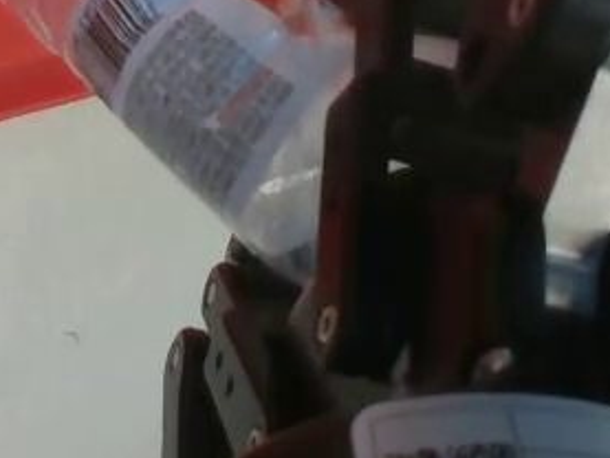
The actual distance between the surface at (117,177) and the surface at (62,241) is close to 0.03 m.
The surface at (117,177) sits 0.48 m from the camera.
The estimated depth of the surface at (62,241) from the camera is 0.49 m.
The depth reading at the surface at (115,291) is 0.54 m.
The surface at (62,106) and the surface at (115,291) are 0.12 m apart.
